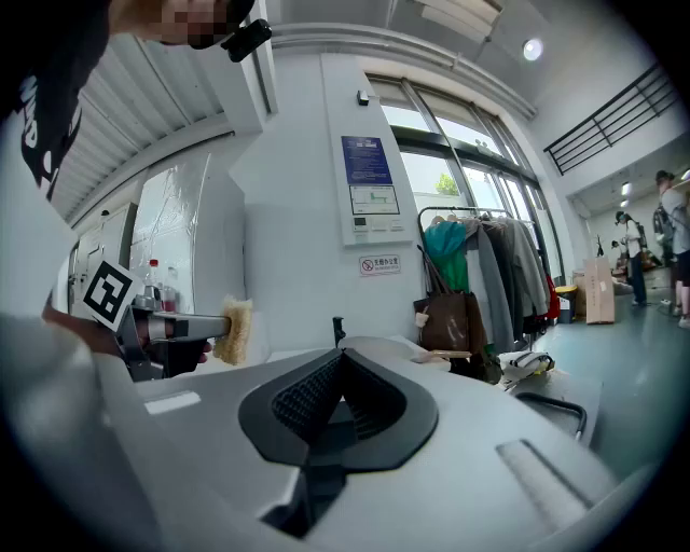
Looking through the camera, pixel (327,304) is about 0.88 metres away.
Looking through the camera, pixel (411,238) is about 0.93 metres away.
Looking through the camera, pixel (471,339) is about 0.57 metres away.
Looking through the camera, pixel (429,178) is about 1.50 metres away.
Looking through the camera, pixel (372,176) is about 0.96 metres away.
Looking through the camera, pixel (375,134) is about 1.02 metres away.
